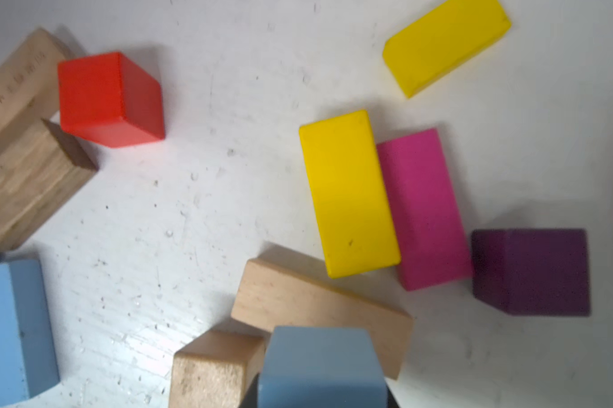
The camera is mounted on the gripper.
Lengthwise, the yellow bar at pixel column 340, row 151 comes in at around 0.057 m.
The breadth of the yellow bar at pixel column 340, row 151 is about 0.028 m.
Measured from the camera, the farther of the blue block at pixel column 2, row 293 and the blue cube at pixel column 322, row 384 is the blue block.
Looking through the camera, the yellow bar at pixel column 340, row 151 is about 0.118 m away.
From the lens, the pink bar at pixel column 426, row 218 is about 0.126 m away.
